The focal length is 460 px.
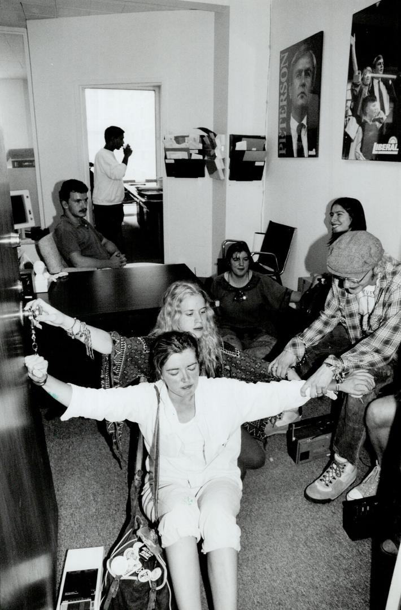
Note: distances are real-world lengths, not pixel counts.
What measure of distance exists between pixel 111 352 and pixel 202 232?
3.93 m

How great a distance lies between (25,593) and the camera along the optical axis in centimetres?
111

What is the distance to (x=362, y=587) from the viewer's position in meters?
1.79

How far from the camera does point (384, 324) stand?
7.26 feet

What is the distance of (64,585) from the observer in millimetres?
1666

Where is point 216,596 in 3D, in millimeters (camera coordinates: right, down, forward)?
(53, 954, 1518)

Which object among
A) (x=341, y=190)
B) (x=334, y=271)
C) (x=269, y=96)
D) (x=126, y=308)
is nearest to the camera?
(x=334, y=271)

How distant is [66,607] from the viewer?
5.15ft

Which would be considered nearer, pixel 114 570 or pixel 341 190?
pixel 114 570

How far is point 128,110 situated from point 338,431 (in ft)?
27.2

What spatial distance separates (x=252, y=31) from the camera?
4707mm

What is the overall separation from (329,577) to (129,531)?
0.82 m

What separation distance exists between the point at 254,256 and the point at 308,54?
2.18m

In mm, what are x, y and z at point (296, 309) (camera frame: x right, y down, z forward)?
(637, 28, 3070)

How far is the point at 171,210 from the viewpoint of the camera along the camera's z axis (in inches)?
225

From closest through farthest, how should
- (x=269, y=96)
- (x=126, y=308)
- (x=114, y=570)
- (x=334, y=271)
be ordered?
(x=114, y=570), (x=334, y=271), (x=126, y=308), (x=269, y=96)

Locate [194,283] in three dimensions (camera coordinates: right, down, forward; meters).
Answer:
(-0.03, -0.11, 2.40)

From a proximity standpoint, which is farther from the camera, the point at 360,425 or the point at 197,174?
the point at 197,174

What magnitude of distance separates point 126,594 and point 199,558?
42cm

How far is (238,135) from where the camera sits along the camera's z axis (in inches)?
193

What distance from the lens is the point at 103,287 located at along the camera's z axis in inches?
120

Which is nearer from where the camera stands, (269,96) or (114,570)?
(114,570)

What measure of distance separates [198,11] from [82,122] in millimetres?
1785
